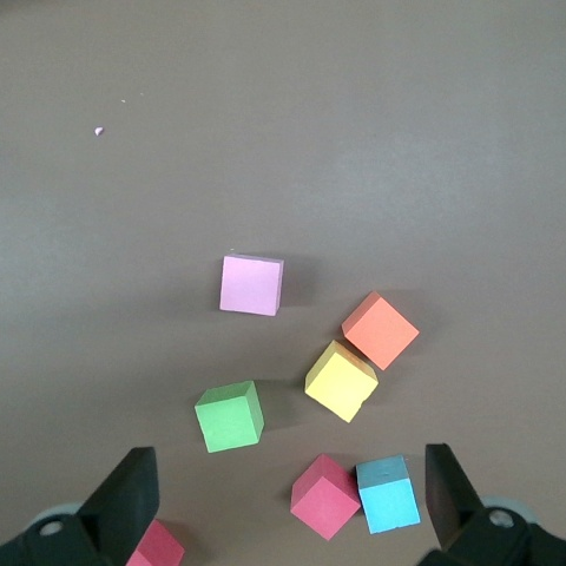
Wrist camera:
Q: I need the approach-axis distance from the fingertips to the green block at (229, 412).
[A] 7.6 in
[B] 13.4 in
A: B
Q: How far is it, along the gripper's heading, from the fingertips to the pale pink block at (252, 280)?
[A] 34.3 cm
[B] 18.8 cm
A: A
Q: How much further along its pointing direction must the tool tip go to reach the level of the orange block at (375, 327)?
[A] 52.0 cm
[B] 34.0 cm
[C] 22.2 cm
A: B
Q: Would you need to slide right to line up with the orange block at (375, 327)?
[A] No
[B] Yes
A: B
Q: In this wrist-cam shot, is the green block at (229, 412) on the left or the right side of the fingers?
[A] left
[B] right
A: A
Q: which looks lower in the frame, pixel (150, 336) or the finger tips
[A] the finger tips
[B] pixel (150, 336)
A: A
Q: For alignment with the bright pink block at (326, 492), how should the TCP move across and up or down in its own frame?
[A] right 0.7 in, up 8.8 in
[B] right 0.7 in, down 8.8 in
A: B
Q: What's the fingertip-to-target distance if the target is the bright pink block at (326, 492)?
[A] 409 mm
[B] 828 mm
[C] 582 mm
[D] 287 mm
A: A
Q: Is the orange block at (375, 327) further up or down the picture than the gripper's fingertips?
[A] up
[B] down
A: A
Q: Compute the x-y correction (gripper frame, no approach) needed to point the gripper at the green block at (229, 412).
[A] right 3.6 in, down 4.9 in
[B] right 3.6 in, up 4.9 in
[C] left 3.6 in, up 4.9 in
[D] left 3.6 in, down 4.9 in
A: D
